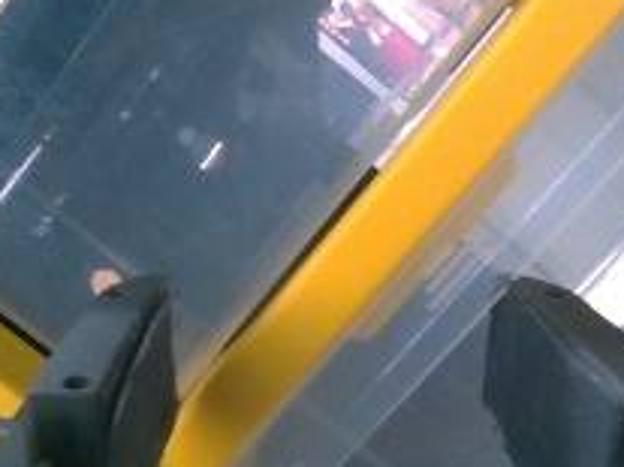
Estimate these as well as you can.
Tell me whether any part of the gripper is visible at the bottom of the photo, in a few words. Yes, part of it is visible.
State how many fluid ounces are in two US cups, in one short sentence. Two US cups hold 16 US fluid ounces.
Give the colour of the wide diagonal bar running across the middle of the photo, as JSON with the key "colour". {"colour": "yellow"}
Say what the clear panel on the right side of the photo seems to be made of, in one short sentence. It seems to be made of transparent plastic.
Find the real distance, not the image one, between the spot at 414,206 and the spot at 474,296. ~1.8 cm
